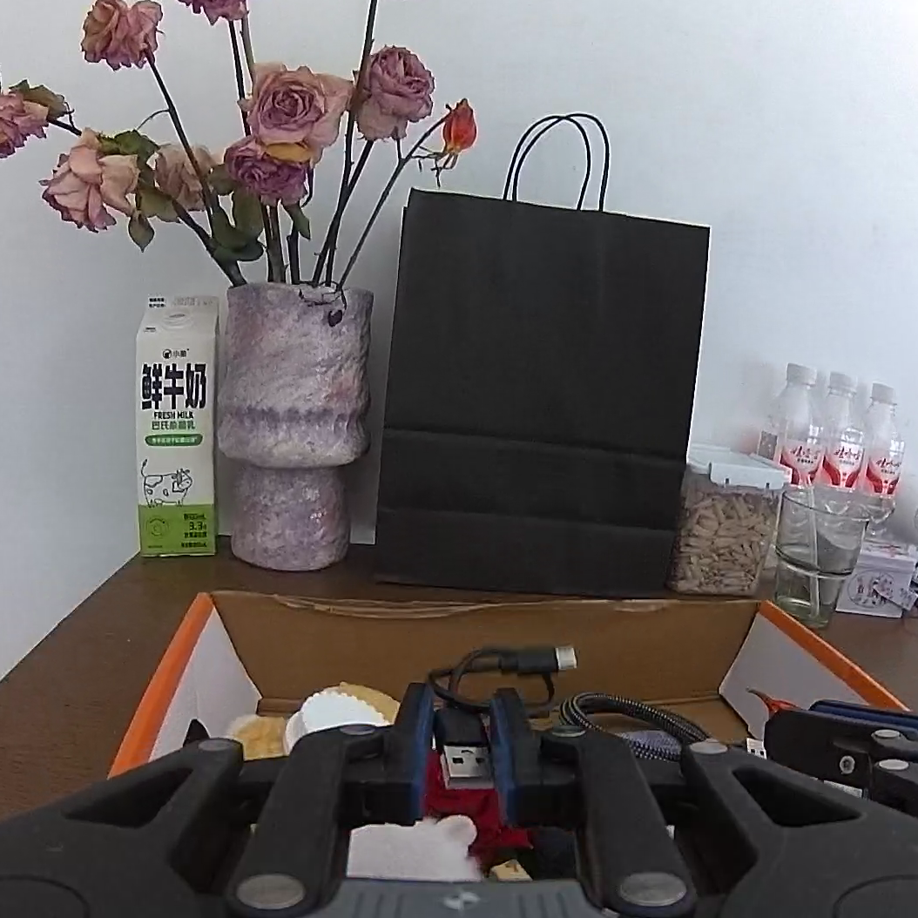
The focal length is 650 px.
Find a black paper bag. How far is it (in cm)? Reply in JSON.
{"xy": [543, 334], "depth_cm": 50.3}
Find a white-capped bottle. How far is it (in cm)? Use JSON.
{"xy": [790, 439], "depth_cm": 59.3}
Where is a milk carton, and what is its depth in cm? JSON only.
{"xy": [175, 345], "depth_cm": 50.0}
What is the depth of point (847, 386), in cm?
59.7
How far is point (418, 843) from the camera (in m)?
0.203
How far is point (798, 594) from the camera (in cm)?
53.5
